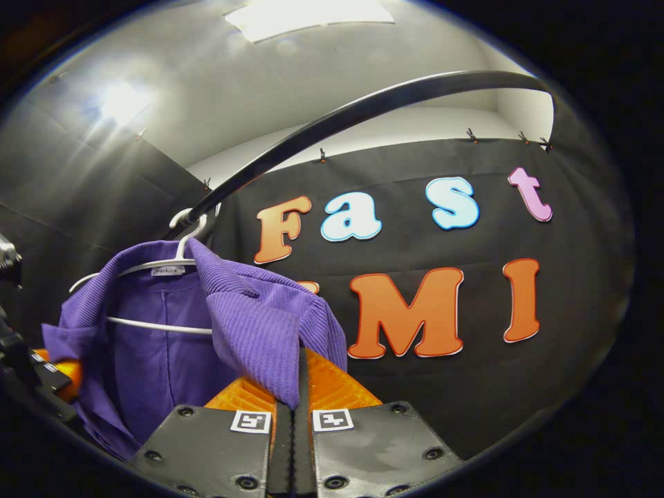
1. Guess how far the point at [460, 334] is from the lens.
0.573 meters
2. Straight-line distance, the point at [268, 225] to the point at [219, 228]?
0.306 meters
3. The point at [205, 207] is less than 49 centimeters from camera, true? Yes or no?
yes
